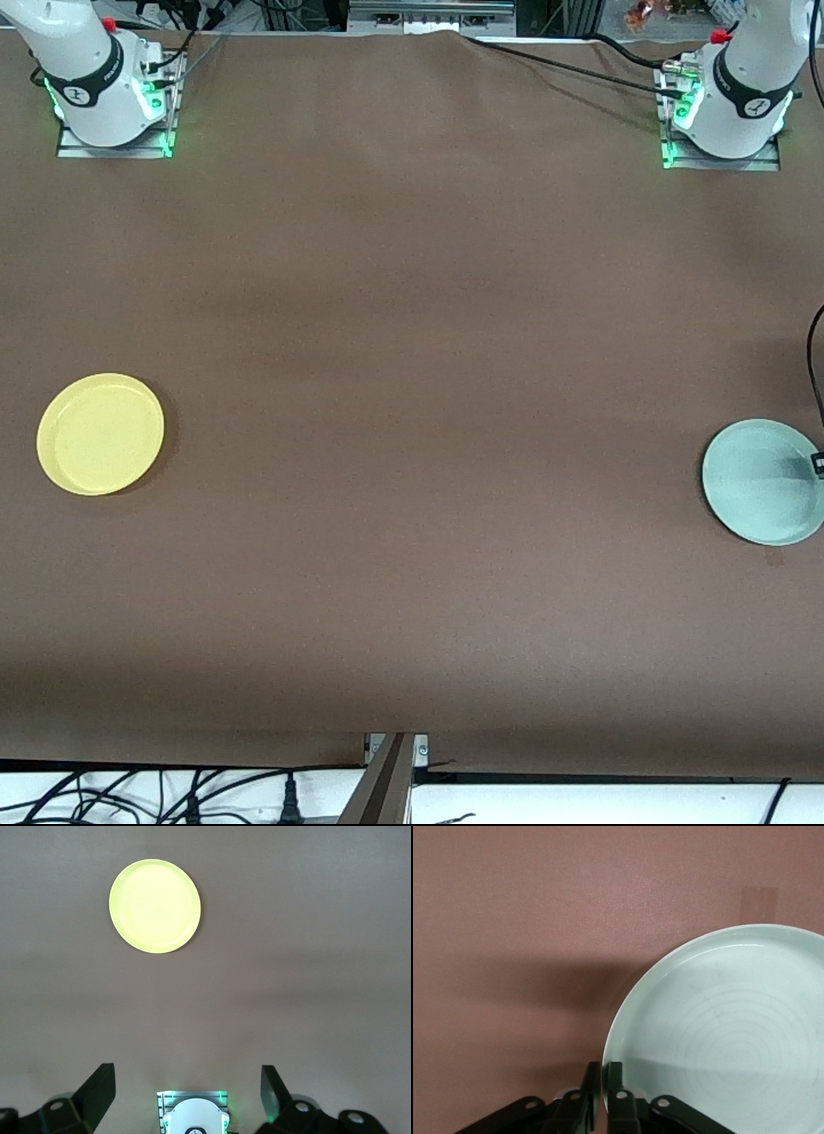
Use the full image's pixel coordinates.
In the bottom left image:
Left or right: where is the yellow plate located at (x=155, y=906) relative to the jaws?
left

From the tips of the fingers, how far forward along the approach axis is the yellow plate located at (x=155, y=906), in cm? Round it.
37

